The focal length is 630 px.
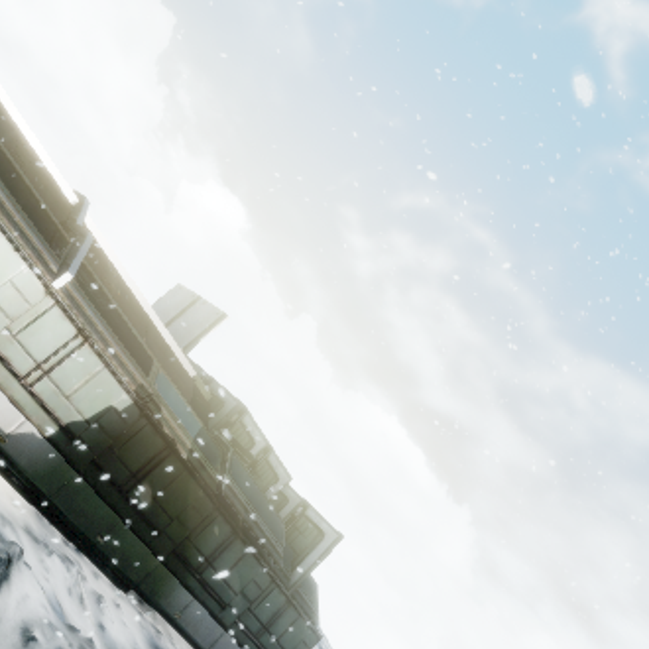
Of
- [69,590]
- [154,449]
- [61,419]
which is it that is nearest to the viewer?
[69,590]

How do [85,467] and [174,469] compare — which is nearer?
[85,467]

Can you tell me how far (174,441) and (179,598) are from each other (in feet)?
13.9

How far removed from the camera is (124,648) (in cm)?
1243

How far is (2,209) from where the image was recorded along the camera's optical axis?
10335mm

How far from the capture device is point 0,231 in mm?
10064

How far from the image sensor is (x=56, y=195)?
12941 millimetres

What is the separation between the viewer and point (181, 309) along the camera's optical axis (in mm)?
22149

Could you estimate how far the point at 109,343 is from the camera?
1277 cm

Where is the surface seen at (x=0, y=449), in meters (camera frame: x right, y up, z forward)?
(-6.19, -2.36, 11.55)

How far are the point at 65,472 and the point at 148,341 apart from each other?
3936 millimetres

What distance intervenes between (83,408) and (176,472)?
3.07 metres

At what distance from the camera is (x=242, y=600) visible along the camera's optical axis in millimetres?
17532

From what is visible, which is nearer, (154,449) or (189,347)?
(154,449)

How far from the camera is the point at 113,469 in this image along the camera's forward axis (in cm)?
1337

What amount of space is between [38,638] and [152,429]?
563cm

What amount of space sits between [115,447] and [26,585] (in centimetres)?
452

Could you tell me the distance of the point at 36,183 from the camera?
1228 cm

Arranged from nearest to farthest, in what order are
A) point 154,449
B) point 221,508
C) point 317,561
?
point 154,449
point 221,508
point 317,561

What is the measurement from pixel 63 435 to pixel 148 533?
3613mm

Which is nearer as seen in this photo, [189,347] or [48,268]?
[48,268]

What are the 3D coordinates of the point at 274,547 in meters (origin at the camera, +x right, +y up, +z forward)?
(-1.46, -5.65, 17.12)

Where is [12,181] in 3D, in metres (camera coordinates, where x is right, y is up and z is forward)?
(-8.02, 3.64, 14.81)
